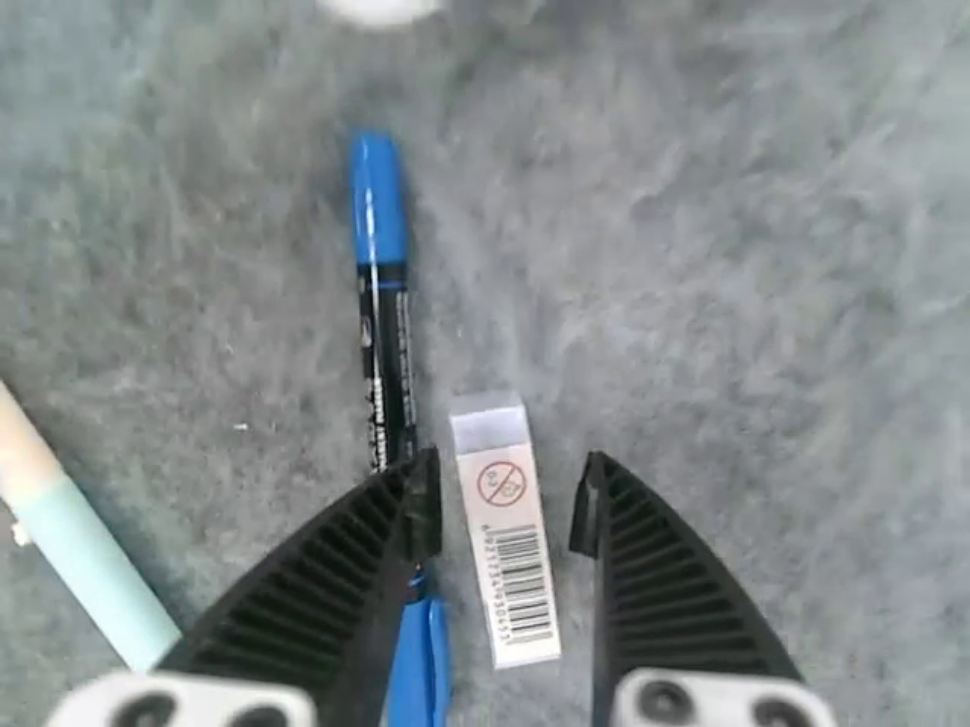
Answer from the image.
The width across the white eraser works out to 17 mm.
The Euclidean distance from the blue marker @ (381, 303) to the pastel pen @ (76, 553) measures 86 mm.
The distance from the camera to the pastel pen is 149 mm.
